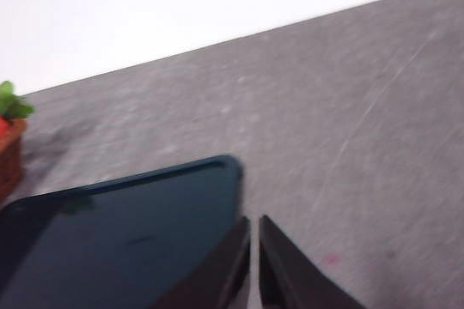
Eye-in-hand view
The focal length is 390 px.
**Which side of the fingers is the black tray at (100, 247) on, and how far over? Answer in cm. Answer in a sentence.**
To be in line with the black tray at (100, 247), the fingertips should slide 13 cm to the left.

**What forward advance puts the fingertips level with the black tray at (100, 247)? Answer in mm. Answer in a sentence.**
Counting only the direction the gripper points, the black tray at (100, 247) is ahead of the jaw tips by 165 mm.

